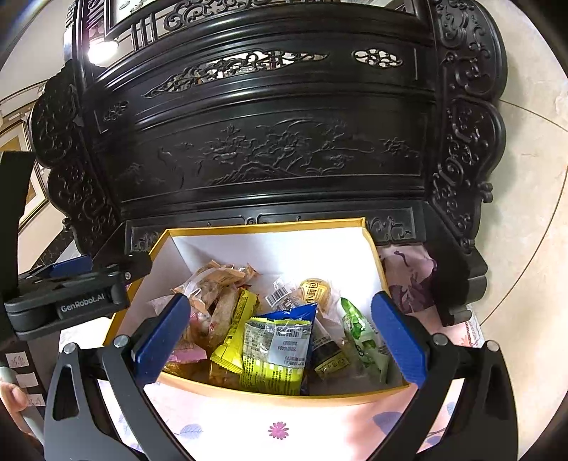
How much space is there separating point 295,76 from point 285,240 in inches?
9.39

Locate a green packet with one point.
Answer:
(362, 333)

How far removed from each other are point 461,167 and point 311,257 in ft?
0.881

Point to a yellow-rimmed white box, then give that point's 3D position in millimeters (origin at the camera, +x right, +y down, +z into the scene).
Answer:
[269, 228], at (-18, -5, 314)

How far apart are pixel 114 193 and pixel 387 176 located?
0.535 meters

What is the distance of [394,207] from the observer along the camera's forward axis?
1.123ft

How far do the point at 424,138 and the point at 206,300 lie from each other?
1.323ft

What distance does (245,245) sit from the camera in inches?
13.39

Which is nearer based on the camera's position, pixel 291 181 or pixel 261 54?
pixel 261 54

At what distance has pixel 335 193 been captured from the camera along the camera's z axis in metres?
0.347

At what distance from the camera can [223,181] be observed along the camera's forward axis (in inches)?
13.63

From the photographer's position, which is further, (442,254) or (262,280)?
(262,280)

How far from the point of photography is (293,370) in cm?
18.5

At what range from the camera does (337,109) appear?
0.865 ft

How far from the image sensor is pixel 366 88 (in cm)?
23.8

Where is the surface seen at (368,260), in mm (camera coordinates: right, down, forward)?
(116, 38, 275)

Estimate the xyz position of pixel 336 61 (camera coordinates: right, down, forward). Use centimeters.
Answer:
(7.2, -22.9, 21.9)

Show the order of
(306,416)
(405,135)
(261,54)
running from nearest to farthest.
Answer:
(306,416), (261,54), (405,135)

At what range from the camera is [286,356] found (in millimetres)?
194
